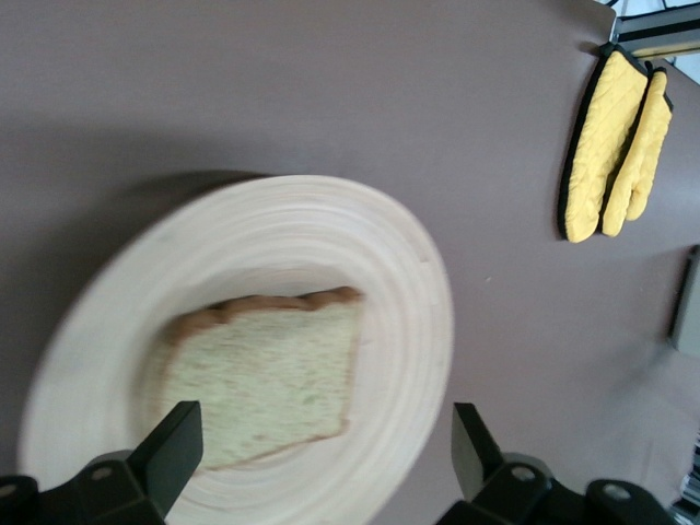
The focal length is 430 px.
Q1. What lateral offset separates the round pale plate seen at (x=300, y=234) from the gripper's fingertips in cm? Leave out the unit. Use signs: + is left.
A1. 2.4

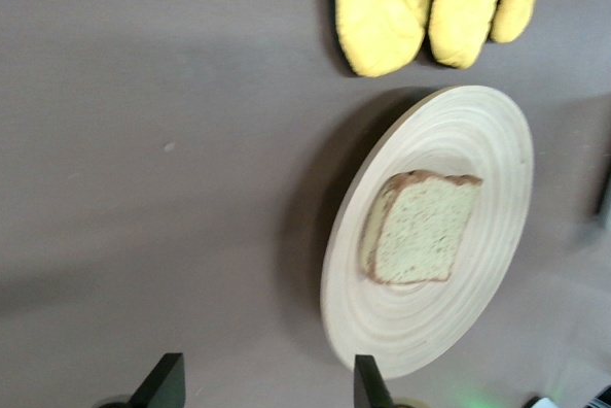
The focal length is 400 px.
Q2. What lateral offset separates the round pale plate seen at (x=467, y=130) from the gripper's fingertips in cm? Leave out the unit. Count left as positive.
A2. -17.4

